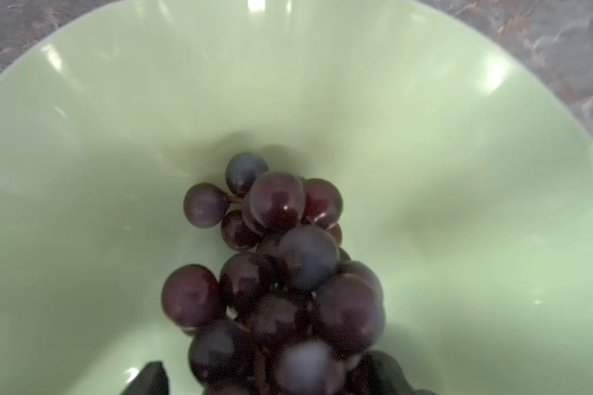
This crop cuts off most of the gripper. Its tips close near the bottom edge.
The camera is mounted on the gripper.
> Which horizontal and vertical shift centers the end effector on the fruit bowl located at (298, 66)?
a: 0.02 meters right / 0.08 meters down
b: 0.02 meters right / 0.08 meters up
b
> Forward gap along the gripper's axis between gripper tips and the fruit bowl located at (298, 66)?
a: 0.04 meters
b: 0.06 meters
b
